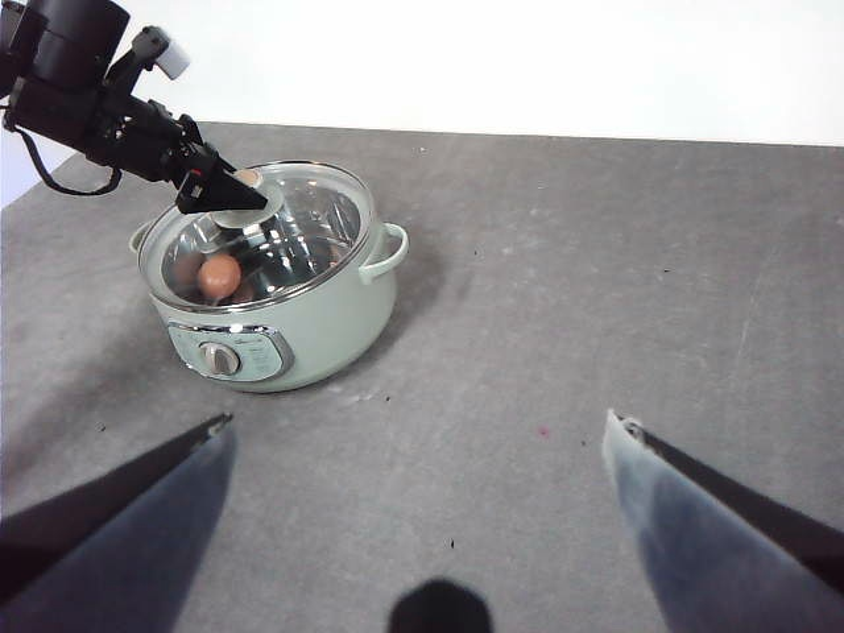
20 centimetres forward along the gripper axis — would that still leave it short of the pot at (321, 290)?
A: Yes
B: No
A
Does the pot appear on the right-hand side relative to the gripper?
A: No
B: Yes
A
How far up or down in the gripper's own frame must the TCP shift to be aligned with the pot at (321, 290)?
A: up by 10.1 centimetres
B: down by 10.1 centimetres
B
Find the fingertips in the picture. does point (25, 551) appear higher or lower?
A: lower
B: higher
A
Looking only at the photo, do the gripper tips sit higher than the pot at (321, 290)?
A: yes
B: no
B
